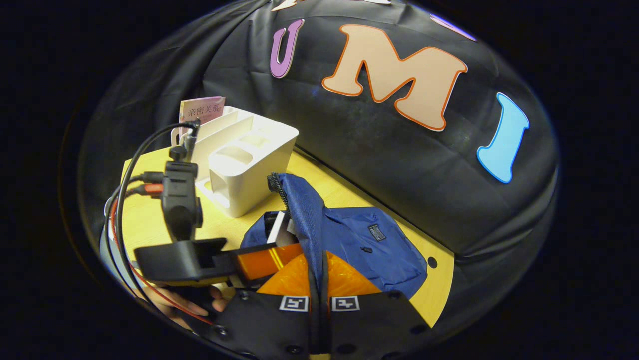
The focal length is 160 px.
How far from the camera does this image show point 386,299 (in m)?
0.060

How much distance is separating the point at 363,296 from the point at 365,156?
0.463 metres

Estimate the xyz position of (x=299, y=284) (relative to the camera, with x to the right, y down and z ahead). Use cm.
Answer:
(-1.3, 7.4, 8.5)

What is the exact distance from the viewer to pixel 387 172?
0.462m

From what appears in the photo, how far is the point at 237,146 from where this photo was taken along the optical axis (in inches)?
12.40

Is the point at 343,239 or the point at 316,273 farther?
the point at 343,239

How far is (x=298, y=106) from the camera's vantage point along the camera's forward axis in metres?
0.508

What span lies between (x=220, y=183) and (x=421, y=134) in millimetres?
502

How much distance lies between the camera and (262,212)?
37.9cm

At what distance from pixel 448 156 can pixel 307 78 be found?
50.3 cm

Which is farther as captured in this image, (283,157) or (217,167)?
(283,157)

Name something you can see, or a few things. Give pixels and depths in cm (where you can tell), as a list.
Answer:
- white shelf [239, 165]
- pink book [200, 107]: 32.7 cm

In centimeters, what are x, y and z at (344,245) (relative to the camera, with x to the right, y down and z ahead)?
(5.3, 14.9, 31.7)

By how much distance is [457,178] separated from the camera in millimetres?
329

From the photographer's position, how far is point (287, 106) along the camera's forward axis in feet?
1.727

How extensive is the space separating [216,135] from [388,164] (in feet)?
1.636

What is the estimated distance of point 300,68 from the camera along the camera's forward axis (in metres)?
0.399
